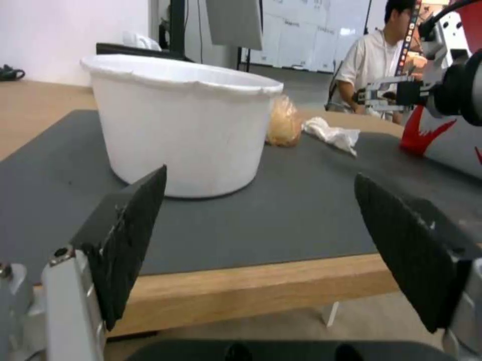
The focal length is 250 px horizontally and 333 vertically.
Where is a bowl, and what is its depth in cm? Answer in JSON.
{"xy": [186, 125], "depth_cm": 22.5}
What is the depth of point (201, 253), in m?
0.208
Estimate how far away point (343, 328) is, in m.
1.192
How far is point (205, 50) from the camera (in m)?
2.696
